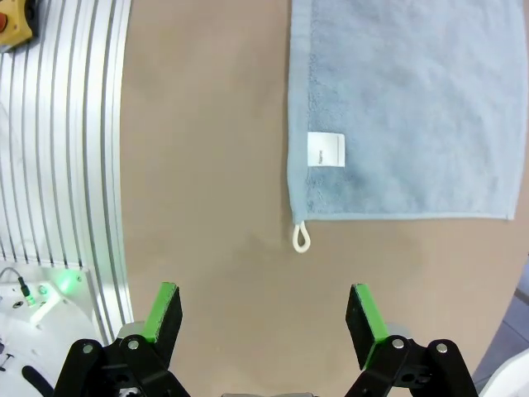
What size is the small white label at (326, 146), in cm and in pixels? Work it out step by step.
True size ≈ 3.1 cm
Opposite edges: (326, 132), (326, 165)
Size in the image = 165 - 132 = 33 px
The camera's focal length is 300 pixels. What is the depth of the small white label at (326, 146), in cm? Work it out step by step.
Distance from the camera = focal length · true size / size in the image = 300 · 3.1 / 33 = 28.2 cm
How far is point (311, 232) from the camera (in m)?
0.29
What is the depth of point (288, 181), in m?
0.27
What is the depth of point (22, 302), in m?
0.36
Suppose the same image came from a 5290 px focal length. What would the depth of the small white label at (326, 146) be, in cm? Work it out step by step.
Distance from the camera = focal length · true size / size in the image = 5290 · 3.1 / 33 = 496.9 cm
